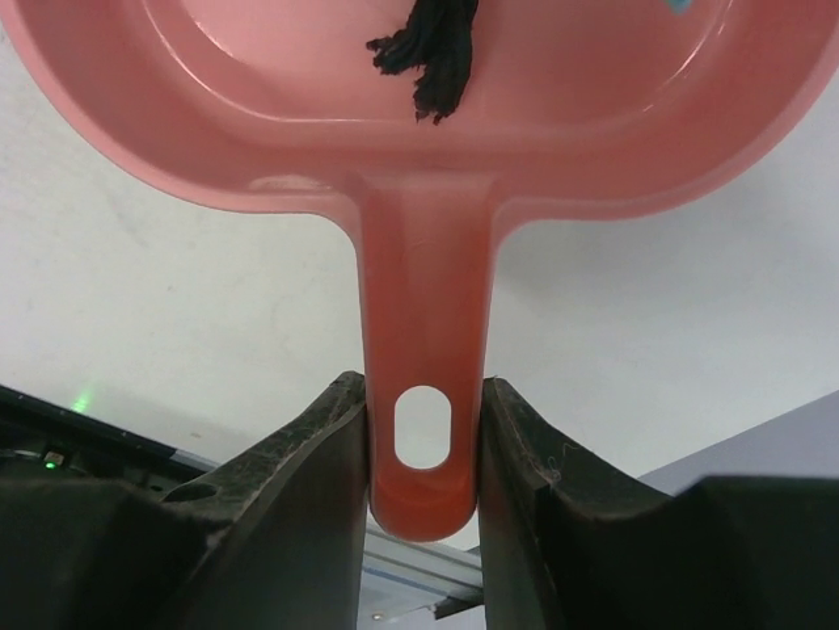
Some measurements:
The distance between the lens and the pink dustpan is 11.5 centimeters.
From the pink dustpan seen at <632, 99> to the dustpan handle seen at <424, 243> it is 5.4 centimeters.
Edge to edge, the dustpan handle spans 2.3 centimeters.
